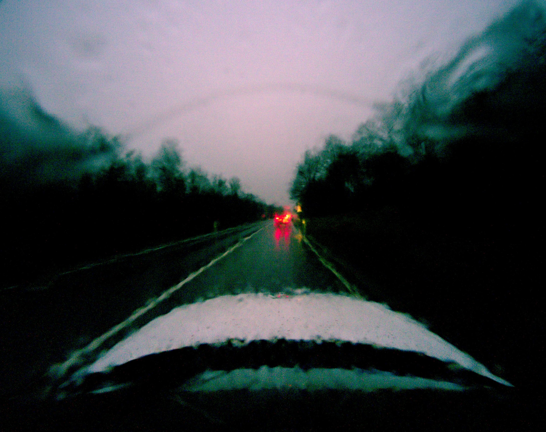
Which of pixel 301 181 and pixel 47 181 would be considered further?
pixel 301 181

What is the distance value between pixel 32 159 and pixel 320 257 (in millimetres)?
25086

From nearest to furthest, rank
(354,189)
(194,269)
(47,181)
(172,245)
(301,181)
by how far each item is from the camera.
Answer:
(194,269), (172,245), (47,181), (354,189), (301,181)

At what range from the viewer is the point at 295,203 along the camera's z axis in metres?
35.5

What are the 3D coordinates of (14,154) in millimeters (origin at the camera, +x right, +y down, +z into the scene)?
(-17732, -4024, 13799)

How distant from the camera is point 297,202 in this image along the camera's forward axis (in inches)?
1397

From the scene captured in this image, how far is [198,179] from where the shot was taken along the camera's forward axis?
41737mm

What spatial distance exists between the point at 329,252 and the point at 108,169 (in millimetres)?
20740

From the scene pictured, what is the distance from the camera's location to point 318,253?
7950 millimetres

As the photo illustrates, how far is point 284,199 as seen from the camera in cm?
3555

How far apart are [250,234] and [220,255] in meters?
8.09

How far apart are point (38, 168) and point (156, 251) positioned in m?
17.6

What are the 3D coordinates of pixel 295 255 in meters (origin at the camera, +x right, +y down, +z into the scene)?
(3.24, 6.95, 35.02)

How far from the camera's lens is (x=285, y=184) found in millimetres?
35335

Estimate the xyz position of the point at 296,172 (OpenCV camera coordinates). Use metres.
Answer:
(3.29, -7.04, 34.79)

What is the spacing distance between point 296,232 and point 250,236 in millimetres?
21608

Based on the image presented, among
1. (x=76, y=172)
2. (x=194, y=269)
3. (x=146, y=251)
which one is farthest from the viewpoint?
(x=76, y=172)

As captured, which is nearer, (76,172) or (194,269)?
(194,269)

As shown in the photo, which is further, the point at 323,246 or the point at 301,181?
the point at 301,181

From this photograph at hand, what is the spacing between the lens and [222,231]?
848 inches

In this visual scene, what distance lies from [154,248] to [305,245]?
90.8ft

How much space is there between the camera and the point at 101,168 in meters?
18.0

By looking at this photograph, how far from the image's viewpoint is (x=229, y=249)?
905cm
